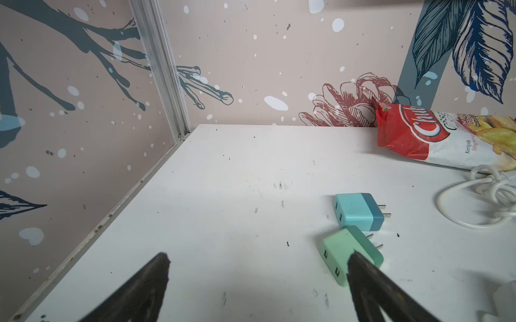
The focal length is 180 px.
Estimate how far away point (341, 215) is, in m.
0.223
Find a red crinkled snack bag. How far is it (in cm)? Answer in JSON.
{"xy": [465, 141], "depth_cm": 28.6}
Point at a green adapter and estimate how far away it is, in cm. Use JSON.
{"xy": [339, 245], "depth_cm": 18.6}
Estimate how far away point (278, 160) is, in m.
0.354
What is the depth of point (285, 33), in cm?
39.5
